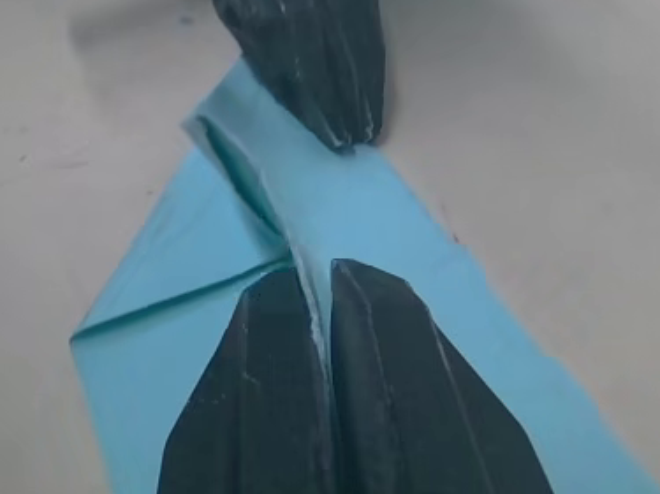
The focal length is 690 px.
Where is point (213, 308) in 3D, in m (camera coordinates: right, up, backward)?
(-0.020, -0.011, -0.119)

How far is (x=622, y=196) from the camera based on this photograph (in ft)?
0.459

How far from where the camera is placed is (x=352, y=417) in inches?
2.75

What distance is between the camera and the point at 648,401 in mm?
116

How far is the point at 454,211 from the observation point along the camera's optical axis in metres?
0.138

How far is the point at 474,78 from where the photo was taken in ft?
0.528

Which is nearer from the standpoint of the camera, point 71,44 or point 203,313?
point 203,313

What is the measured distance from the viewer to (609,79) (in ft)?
0.518

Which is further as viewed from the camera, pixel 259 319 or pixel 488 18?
pixel 488 18

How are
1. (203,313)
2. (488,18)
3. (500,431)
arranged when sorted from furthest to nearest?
(488,18), (203,313), (500,431)

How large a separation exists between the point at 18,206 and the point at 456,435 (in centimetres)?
11.5

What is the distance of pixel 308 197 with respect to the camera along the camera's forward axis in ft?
0.448

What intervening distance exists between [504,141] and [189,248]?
0.071 metres

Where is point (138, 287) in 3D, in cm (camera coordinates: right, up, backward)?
(-3.6, -0.8, -12.7)

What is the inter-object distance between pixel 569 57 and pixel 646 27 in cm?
2.2

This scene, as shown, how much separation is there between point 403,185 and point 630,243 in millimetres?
43

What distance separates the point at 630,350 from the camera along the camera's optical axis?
0.121 meters

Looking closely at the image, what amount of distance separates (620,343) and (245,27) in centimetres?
9.0

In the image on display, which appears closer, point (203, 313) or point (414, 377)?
point (414, 377)

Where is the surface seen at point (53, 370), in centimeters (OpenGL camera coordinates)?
(-5.0, -2.2, -12.1)

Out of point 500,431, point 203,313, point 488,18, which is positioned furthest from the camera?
point 488,18

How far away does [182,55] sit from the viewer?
167 millimetres
